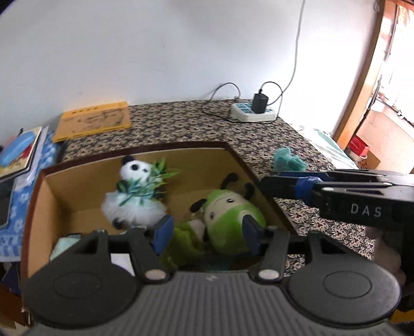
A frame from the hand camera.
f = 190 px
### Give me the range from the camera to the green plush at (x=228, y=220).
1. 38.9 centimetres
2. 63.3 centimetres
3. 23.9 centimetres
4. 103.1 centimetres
3

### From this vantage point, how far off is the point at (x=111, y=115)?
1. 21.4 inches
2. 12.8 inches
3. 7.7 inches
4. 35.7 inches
1

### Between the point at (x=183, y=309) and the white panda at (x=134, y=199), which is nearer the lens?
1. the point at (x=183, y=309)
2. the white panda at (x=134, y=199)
1

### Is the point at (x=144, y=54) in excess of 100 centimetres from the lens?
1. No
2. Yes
1

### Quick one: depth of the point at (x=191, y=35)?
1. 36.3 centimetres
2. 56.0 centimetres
2

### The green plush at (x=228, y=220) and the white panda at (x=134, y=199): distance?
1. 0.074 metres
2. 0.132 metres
2

